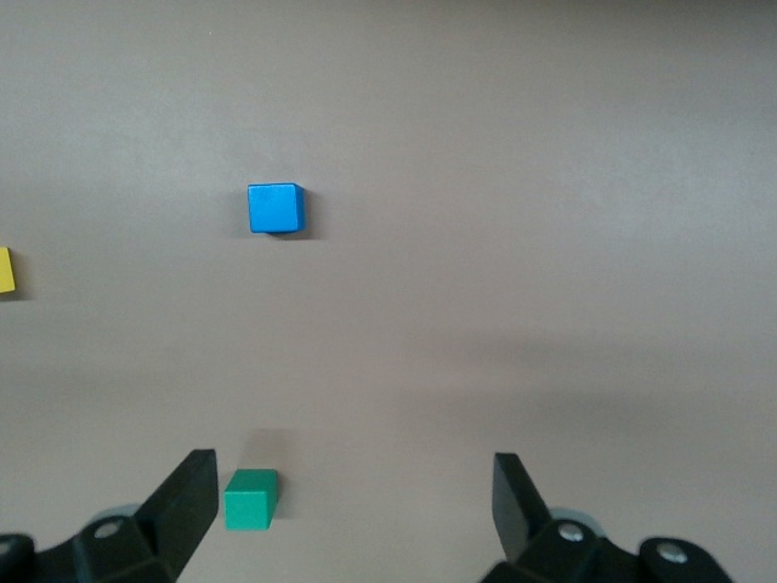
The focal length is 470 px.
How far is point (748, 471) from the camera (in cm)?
59.4
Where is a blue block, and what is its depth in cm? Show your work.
Pixel: (276, 209)
Opposite edges: (276, 184), (278, 234)
Span in pixels = √((278 − 276)² + (234 − 184)²) = 50 px
True span ≈ 5.0 cm
Distance = focal length × true span ÷ span in pixels = 470 × 5.0 ÷ 50 = 47.0 cm
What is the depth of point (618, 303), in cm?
55.9
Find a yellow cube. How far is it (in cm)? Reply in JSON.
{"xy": [6, 270], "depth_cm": 52.2}
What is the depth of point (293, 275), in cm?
54.3
